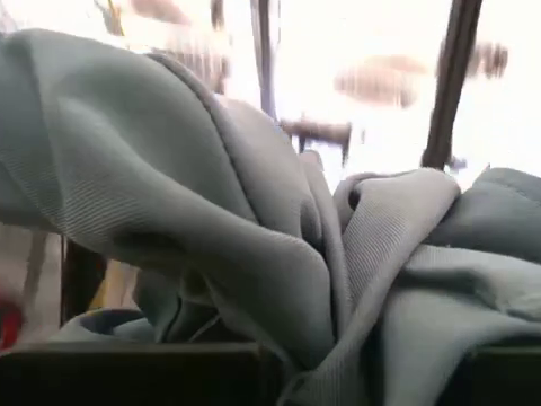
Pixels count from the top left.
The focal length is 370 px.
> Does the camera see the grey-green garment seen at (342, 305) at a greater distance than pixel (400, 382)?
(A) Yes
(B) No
(A)
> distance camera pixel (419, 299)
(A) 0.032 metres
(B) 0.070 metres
(B)
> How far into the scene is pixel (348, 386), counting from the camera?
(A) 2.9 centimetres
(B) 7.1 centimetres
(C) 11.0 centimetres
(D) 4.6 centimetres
(B)
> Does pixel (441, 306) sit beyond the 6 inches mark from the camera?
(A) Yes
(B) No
(B)
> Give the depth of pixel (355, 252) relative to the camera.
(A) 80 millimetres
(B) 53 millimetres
(A)
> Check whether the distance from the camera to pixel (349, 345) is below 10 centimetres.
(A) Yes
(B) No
(A)
